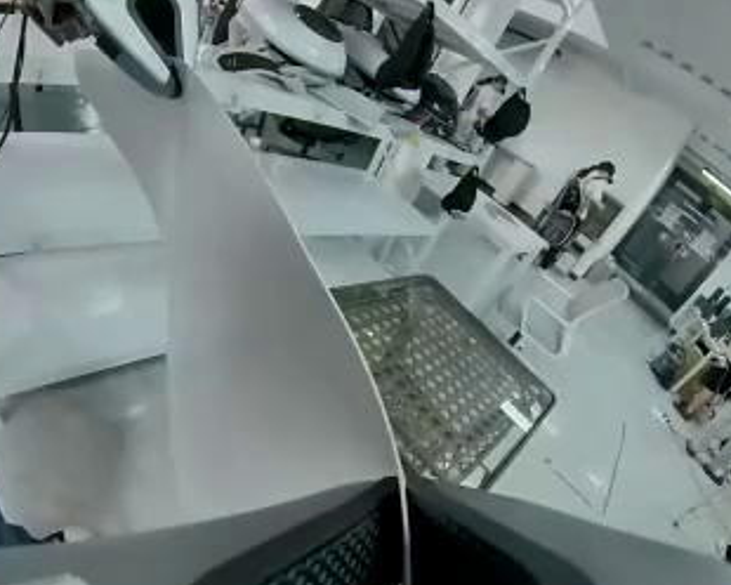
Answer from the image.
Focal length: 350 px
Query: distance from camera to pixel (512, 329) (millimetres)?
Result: ~2400 mm
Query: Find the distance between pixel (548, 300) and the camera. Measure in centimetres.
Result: ~206.3 cm
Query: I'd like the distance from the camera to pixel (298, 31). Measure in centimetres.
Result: ~91.5 cm
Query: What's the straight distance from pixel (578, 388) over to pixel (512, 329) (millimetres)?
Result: ~754 mm
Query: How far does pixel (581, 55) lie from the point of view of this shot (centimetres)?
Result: ~377.9 cm
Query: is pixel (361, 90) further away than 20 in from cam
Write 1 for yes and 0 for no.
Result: 1
